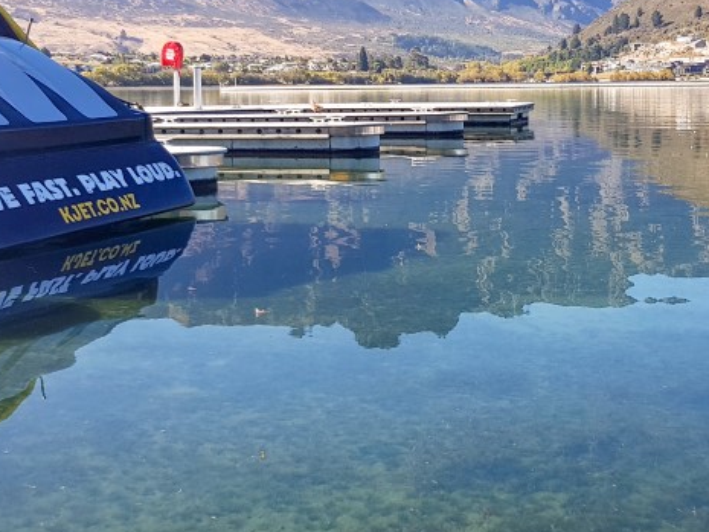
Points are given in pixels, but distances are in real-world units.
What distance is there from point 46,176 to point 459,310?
7006mm

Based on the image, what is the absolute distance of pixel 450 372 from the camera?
1028cm

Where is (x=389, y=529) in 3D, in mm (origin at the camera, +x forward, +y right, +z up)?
(6939, 212, -1570)

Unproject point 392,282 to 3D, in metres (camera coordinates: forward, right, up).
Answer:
(14.45, 0.49, -0.20)

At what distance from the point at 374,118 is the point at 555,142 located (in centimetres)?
807

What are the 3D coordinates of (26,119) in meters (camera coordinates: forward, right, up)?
(16.86, -4.91, 2.20)

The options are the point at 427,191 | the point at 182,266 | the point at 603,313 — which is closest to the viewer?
the point at 603,313

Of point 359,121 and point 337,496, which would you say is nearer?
point 337,496

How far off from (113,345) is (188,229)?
26.6 feet

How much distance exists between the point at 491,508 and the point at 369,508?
76cm

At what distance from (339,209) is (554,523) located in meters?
15.3

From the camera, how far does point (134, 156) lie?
744 inches

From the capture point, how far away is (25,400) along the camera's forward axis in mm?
9519

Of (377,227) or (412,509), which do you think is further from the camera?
(377,227)

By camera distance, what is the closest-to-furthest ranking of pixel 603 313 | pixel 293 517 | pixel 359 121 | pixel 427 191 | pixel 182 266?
pixel 293 517 → pixel 603 313 → pixel 182 266 → pixel 427 191 → pixel 359 121

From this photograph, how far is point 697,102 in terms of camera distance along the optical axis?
73.9 meters

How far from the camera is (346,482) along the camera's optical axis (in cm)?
769

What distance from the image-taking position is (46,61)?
1925cm

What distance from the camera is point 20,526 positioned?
7019 mm

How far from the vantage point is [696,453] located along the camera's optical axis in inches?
319

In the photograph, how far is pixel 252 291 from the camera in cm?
1395

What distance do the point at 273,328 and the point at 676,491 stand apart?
18.2 feet

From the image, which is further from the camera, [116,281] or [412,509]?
[116,281]
